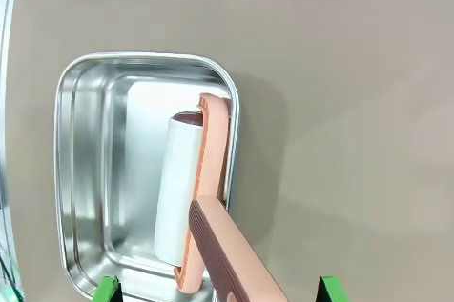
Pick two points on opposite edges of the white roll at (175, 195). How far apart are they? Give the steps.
Physical size ~ 10.4 cm
Opposite edges: (166, 262), (187, 112)
Apparent size = sqrt((187 - 166)**2 + (262 - 112)**2) = 151 px
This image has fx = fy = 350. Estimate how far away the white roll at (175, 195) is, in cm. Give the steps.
Distance = focal length * physical size / apparent size = 350 * 10.4 / 151 = 24.1 cm
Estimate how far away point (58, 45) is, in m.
0.259
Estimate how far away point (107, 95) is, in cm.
25.5
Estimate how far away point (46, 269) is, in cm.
32.8
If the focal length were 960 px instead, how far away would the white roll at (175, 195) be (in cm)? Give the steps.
Distance = focal length * physical size / apparent size = 960 * 10.4 / 151 = 66.1 cm
